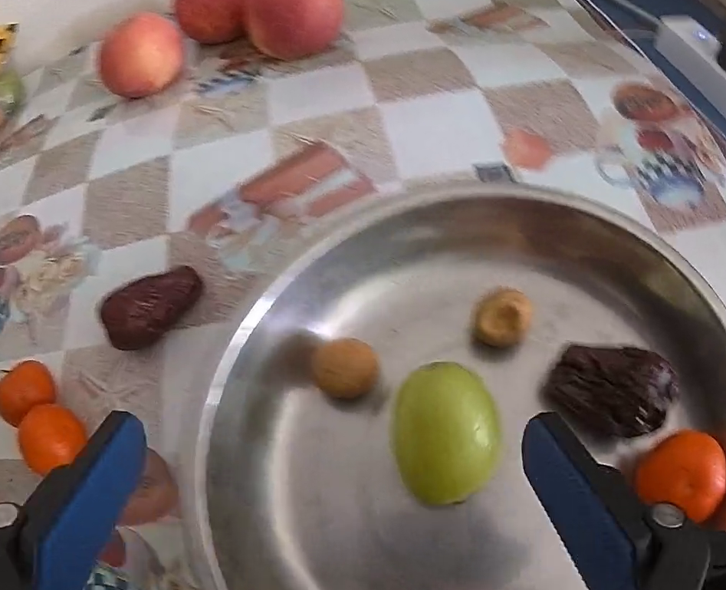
* **the spot at pixel (668,83) camera depth:** 26.2cm
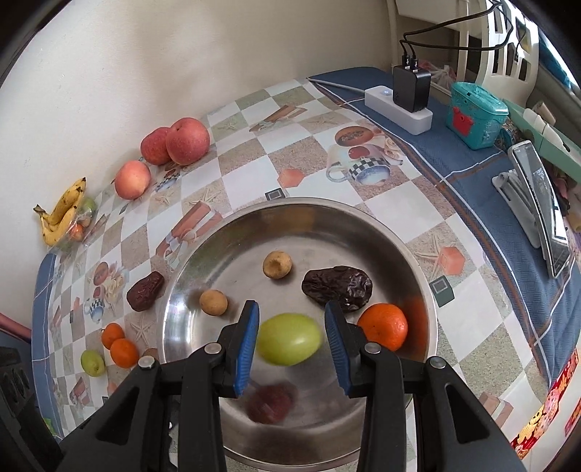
* **the spot at pixel (430,310) camera depth:** 13.2cm
